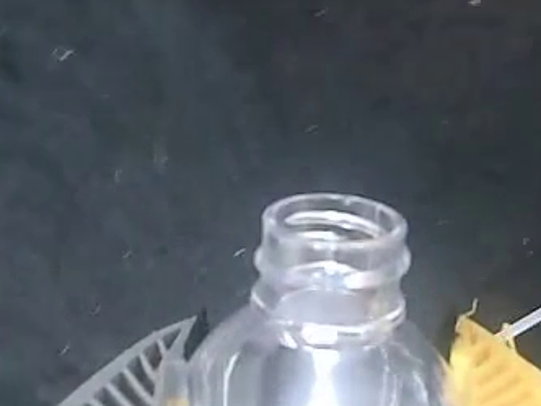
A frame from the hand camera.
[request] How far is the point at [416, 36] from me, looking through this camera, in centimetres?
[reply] 17.7 cm.
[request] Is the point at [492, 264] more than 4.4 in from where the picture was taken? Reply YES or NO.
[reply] YES.
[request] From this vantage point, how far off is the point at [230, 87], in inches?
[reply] 7.1 in.
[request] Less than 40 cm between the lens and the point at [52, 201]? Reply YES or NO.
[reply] YES.
